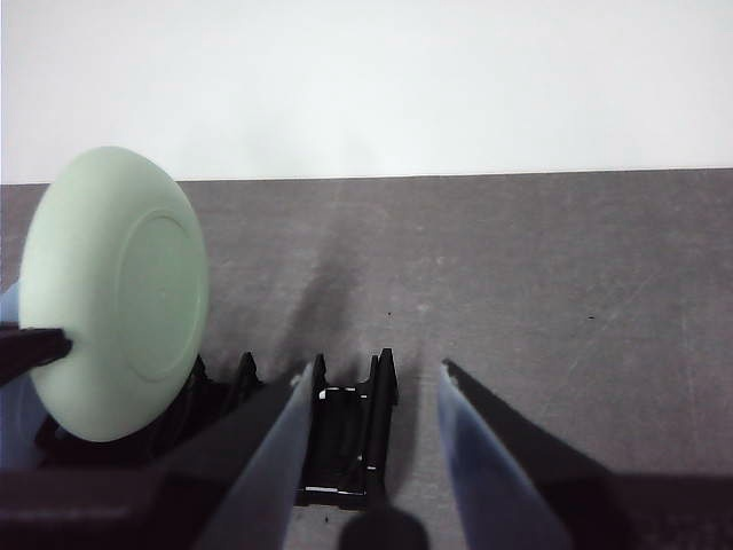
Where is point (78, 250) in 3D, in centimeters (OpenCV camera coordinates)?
(-17.4, -1.4, 30.3)

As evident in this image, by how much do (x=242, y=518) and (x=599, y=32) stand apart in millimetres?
729

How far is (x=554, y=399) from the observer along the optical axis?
0.507m

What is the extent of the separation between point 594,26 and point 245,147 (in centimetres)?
52.0

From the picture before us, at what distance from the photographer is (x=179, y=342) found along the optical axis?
0.394 meters

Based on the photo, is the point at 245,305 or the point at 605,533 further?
the point at 245,305

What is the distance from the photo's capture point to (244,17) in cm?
68.7

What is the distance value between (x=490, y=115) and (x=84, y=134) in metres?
0.639

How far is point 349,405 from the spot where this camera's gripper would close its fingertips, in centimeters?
39.8

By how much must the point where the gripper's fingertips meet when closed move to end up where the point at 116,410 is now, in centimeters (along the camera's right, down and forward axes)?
(-16.5, 6.2, 19.7)

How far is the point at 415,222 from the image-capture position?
0.729 m

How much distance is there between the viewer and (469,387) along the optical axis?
0.112 meters

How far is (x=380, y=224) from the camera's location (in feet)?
2.413

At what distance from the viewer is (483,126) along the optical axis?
75.4 centimetres

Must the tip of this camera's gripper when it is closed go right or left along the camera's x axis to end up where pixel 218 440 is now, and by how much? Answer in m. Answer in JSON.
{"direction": "left", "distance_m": 0.026}

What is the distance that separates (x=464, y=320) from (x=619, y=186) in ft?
1.107

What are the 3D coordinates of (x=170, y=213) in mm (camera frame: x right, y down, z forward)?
(-150, -44, 378)

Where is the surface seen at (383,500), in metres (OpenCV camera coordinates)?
(0.006, 0.195, 0.445)

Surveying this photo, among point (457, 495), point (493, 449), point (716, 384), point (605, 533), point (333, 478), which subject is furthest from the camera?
point (716, 384)

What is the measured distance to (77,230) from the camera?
305 millimetres

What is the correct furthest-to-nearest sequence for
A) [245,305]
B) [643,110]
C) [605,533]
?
[643,110] → [245,305] → [605,533]

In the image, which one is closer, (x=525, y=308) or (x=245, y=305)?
(x=525, y=308)

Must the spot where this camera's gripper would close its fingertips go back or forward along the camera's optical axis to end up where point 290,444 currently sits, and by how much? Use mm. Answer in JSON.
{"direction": "back", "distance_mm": 28}

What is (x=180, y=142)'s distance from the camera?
0.825 m

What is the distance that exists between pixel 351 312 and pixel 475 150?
33.5cm

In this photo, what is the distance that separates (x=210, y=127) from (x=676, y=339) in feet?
2.272

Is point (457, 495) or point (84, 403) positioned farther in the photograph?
point (84, 403)
